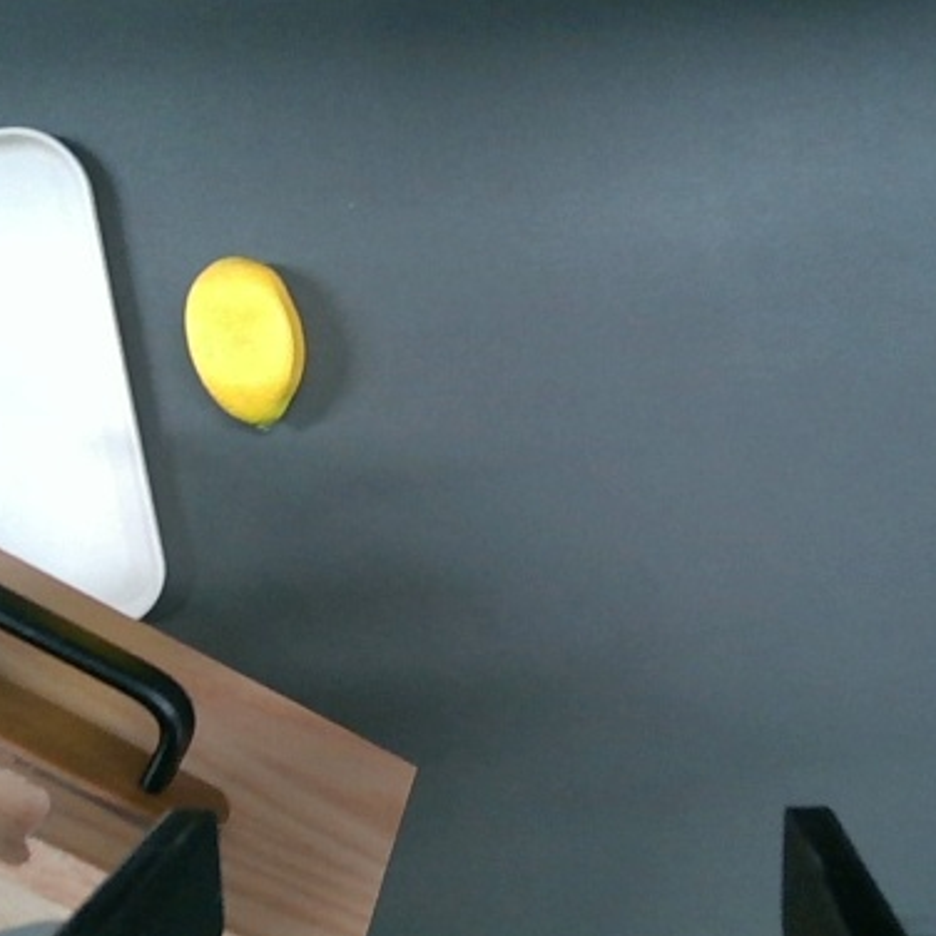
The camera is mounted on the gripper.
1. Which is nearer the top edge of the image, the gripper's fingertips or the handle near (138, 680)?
The handle near (138, 680).
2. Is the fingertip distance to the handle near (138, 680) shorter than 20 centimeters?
Yes.
